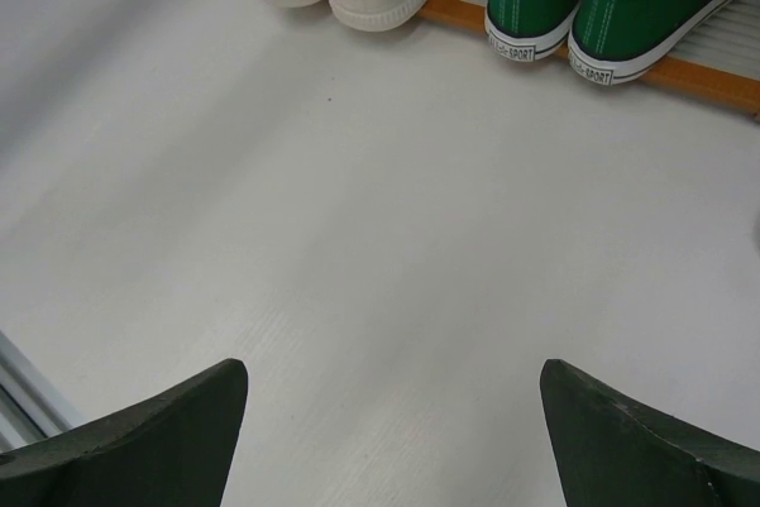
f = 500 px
Prompt: depth from camera for the rubber sole @ x=602, y=72
Give it in cm. A rough figure will do. Return JSON.
Response: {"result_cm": 36}

Prompt: How far across, left or right, is the rubber sole @ x=602, y=72 from the jaws, in cm? A rough figure will do. Return JSON. Positive means left.
Response: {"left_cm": -15}

Prompt: Looking at this frame, how far are the fingertips from the white sneaker @ x=383, y=22, in cm? A rough figure will do. Return JSON.
Response: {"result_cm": 37}

